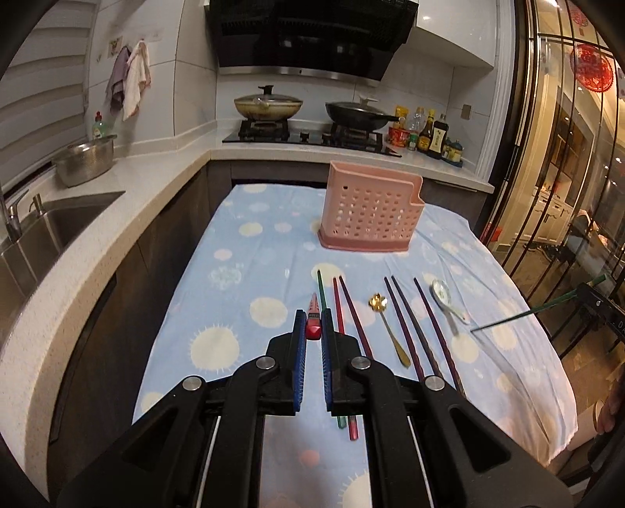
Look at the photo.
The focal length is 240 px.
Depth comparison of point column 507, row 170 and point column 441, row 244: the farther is point column 507, row 170.
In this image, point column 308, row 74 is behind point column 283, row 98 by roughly 14.2 cm.
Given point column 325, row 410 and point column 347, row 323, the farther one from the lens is point column 347, row 323.
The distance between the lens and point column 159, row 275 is 48.2 cm.
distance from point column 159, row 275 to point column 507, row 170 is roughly 152.3 cm
